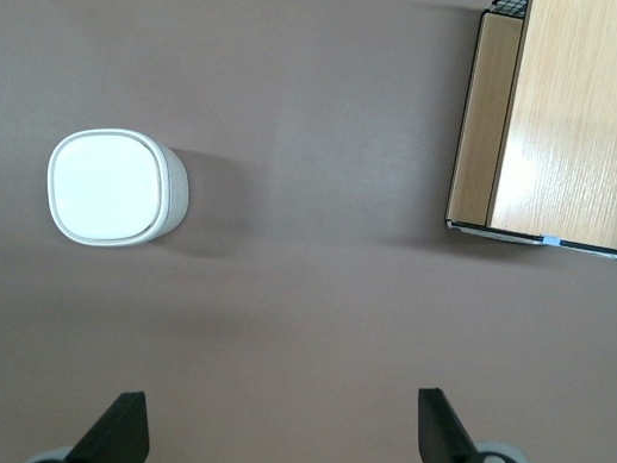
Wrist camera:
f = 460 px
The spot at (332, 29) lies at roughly 63cm from the camera.
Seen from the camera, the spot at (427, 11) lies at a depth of 63cm.
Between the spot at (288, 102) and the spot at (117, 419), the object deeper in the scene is the spot at (288, 102).
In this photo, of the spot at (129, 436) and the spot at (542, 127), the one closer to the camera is the spot at (129, 436).
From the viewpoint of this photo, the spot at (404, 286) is 66cm away.
